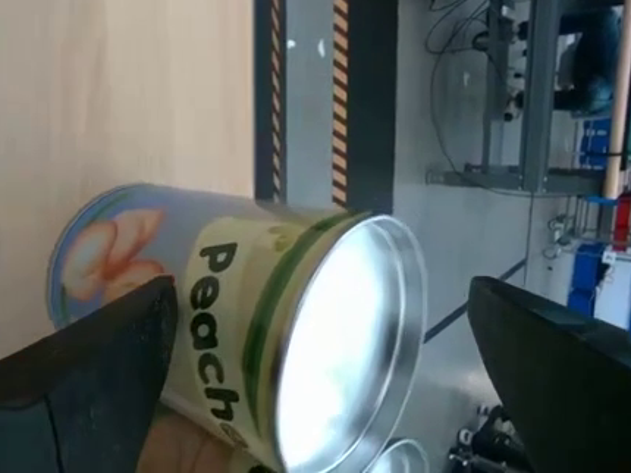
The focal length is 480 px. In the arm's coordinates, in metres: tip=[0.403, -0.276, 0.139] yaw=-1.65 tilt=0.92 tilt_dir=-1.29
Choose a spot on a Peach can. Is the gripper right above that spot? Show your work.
Peach can: pixel (245, 334)
Spot straight below the gripper: (331, 292)
Offset right in the image ≈ -0.020 m
Offset up in the image ≈ -0.007 m
Image right, in the arm's axes = (cos(yaw), sin(yaw)) = (cos(-1.65), sin(-1.65)) = (-0.079, -0.997)
Image up, in the arm's axes = (-sin(yaw), cos(yaw)) = (0.997, -0.079)
Move = offset right * image right + offset up * image up = -0.020 * (-0.079, -0.997) + (-0.007) * (0.997, -0.079) = (-0.005, 0.020) m
Target = tip + move = (0.403, -0.276) + (-0.005, 0.020) = (0.398, -0.256) m
Distance to move = sqrt((-0.005)^2 + 0.020^2) = 0.021 m
Lined up (within 0.02 m)? 0.021 >= 0.02, so no
